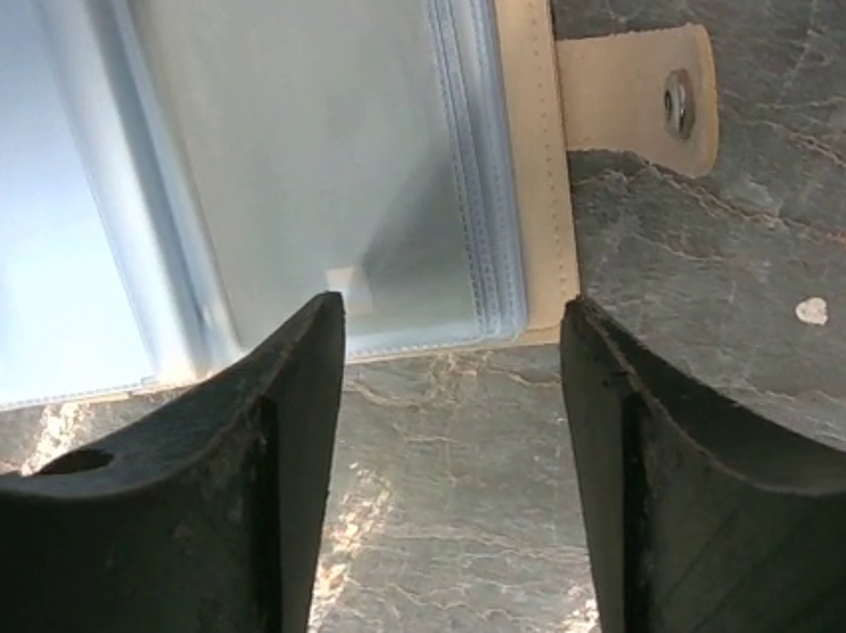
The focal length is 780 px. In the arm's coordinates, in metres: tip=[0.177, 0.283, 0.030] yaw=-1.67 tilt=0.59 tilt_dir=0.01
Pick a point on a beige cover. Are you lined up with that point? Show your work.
Beige cover: pixel (612, 80)
Where the gripper would land: (454, 289)
Offset right in the image ≈ 0.030 m
Offset up in the image ≈ 0.043 m
Image right, in the arm's axes = (cos(yaw), sin(yaw)) = (cos(-1.67), sin(-1.67)) = (-0.099, -0.995)
Image up, in the arm's axes = (-sin(yaw), cos(yaw)) = (0.995, -0.099)
Move = offset right * image right + offset up * image up = 0.030 * (-0.099, -0.995) + 0.043 * (0.995, -0.099) = (0.040, -0.034) m
Target = tip + move = (0.177, 0.283) + (0.040, -0.034) = (0.217, 0.249) m
Length of the move = sqrt(0.040^2 + (-0.034)^2) = 0.052 m
Lined up (within 0.02 m)? 0.052 >= 0.02, so no
